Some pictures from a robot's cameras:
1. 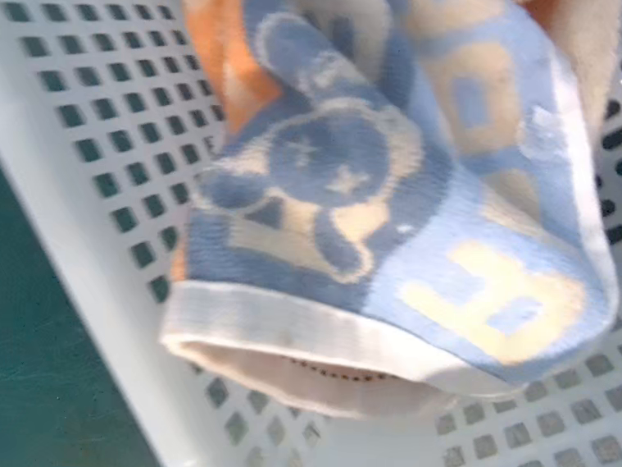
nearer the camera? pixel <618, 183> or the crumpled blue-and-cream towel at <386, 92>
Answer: It looks like the crumpled blue-and-cream towel at <386, 92> is nearer.
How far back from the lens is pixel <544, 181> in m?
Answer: Estimated at 0.164m.
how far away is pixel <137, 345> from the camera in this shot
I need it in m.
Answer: The depth is 0.133m.
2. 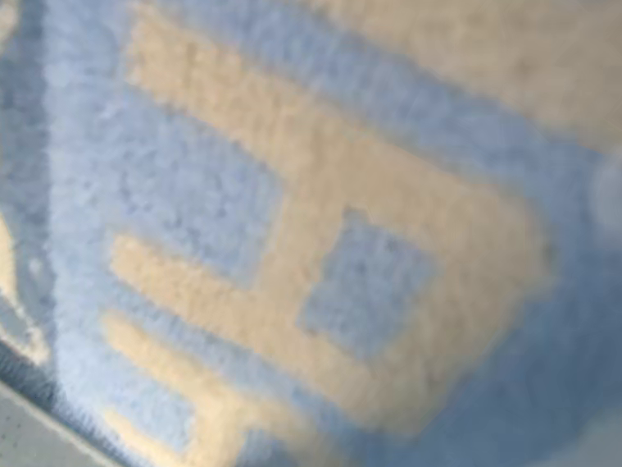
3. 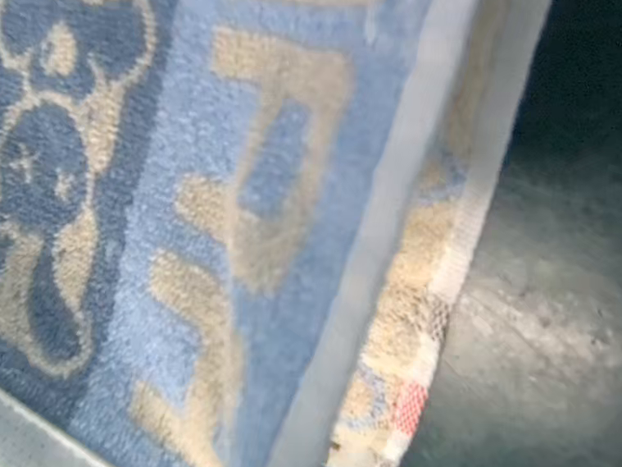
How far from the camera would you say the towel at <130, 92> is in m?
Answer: Depth: 0.121m.
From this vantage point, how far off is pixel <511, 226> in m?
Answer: The camera is 0.122m from pixel <511, 226>.
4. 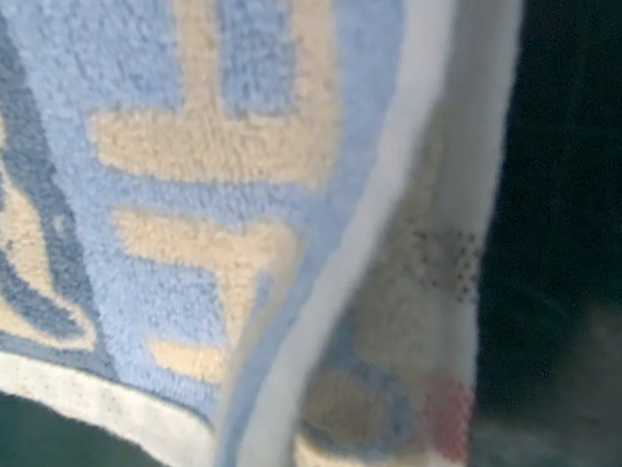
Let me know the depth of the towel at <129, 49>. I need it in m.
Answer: Its depth is about 0.069m.
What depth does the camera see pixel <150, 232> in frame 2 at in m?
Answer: 0.066m.
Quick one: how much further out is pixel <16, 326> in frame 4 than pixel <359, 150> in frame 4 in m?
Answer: That's about 0.044m.
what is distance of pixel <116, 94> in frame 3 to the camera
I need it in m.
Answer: 0.122m, roughly.
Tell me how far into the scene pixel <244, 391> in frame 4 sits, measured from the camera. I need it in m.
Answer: The depth is 0.079m.
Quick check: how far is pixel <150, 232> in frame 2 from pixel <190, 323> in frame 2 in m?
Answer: Looks like 0.015m.
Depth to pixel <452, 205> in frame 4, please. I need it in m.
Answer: It's 0.069m away.
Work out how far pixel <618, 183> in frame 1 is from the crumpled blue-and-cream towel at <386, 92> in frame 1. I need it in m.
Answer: I'd say 0.100m.
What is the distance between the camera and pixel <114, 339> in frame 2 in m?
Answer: 0.084m, roughly.
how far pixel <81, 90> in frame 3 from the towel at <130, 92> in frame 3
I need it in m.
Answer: Roughly 0.015m in a straight line.
